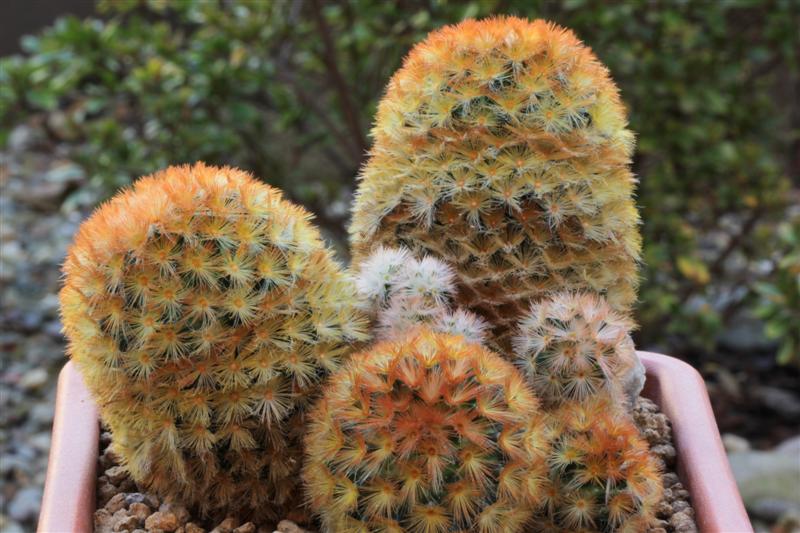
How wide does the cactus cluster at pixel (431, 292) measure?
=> roughly 102 mm
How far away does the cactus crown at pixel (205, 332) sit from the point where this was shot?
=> roughly 279 mm
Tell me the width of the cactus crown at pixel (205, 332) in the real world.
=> roughly 52 mm
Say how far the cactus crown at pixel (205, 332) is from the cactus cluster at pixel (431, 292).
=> roughly 46 mm
